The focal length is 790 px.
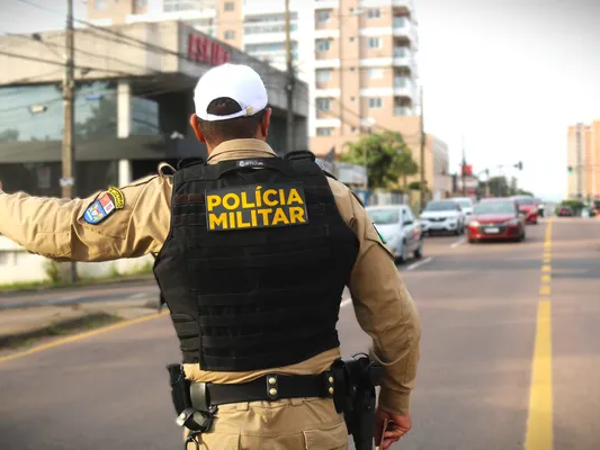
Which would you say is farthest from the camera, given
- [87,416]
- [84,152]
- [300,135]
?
[300,135]

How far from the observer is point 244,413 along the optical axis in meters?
2.32

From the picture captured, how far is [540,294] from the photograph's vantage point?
13.4 metres

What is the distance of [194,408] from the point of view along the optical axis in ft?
7.81

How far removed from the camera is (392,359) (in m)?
2.53

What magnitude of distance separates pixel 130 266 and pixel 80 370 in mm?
17352

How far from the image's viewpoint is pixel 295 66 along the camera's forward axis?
27.7 metres

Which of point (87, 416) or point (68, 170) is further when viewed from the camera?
point (68, 170)

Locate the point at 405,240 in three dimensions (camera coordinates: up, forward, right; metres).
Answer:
(-0.40, 20.82, 2.80)

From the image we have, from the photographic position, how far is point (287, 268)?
7.60 feet

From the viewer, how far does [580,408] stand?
5952 mm

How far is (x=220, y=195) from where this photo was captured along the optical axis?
231 centimetres

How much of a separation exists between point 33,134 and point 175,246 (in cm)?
2665

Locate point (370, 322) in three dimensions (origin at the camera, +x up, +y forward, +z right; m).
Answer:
(-0.31, 2.50, 0.22)

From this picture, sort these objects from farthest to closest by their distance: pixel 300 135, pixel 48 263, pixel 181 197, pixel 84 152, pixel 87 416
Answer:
pixel 300 135 → pixel 84 152 → pixel 48 263 → pixel 87 416 → pixel 181 197

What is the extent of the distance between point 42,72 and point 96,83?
1820 millimetres

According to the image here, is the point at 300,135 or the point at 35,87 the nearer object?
the point at 35,87

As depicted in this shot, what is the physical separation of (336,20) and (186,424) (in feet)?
261

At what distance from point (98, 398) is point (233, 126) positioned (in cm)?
463

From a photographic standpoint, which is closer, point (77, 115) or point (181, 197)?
point (181, 197)

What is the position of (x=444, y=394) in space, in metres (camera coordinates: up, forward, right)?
(-1.39, 6.45, 1.18)

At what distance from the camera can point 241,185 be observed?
92.4 inches

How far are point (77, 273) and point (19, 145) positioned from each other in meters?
8.24
